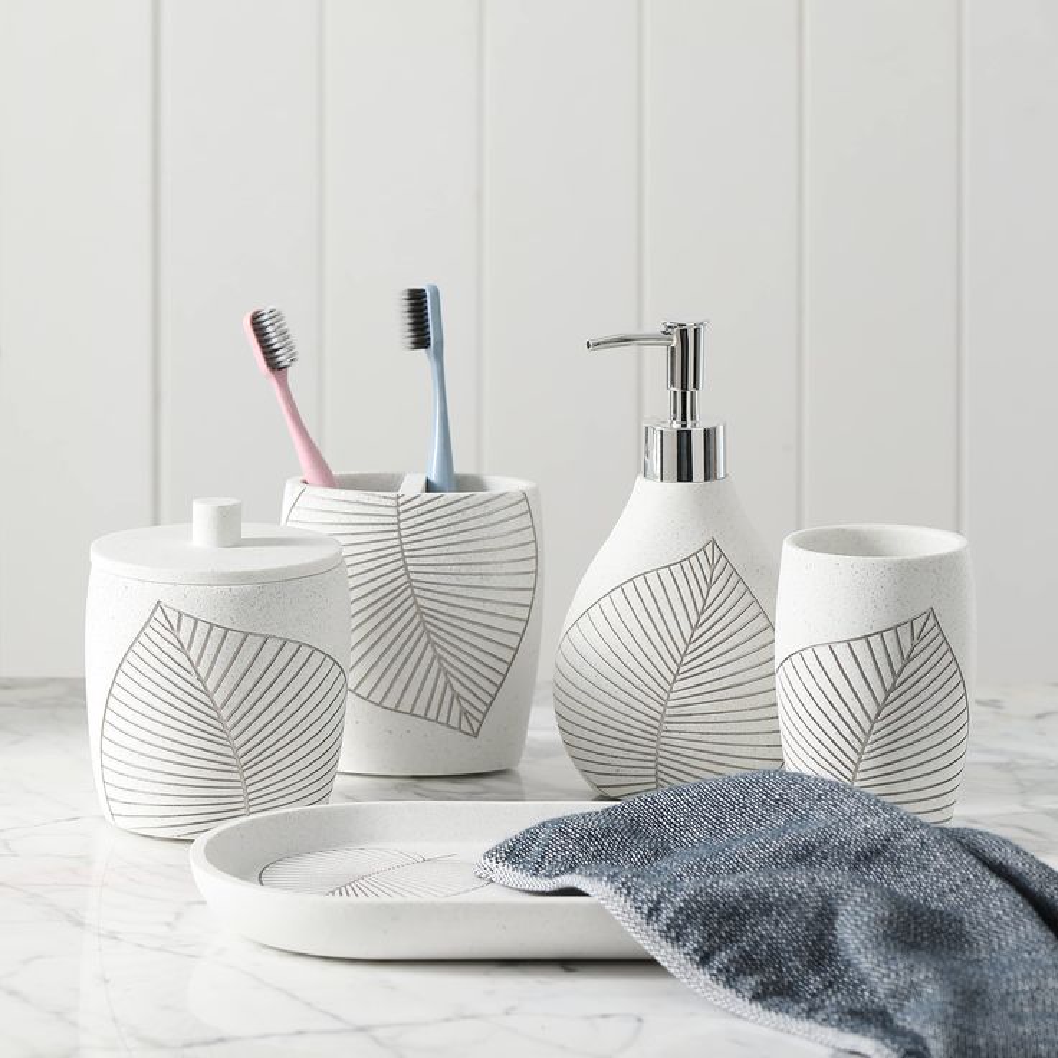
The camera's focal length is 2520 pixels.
Seen from the camera, the oval soap dish tray at (x=394, y=883) lies at a depth of eight hundred eighty-seven millimetres.
In real life, the soap dispenser at (x=672, y=611) is about one hundred eighty-three millimetres long.
From the look of it, the lidded jar at (x=214, y=669) is nine hundred thirty-nine millimetres from the camera.
The true length of the jar lid at (x=216, y=551), not its pixel size, is ninety-four millimetres.
To fit around the soap dispenser at (x=672, y=611), the fingers should spread seventy-nine millimetres.
The estimated width of the lidded jar at (x=214, y=669) is ninety-nine millimetres.
The vector from the toothbrush at (x=434, y=354) to the oval soap dish tray at (x=394, y=883) has a length of two hundred fifty-three millimetres.
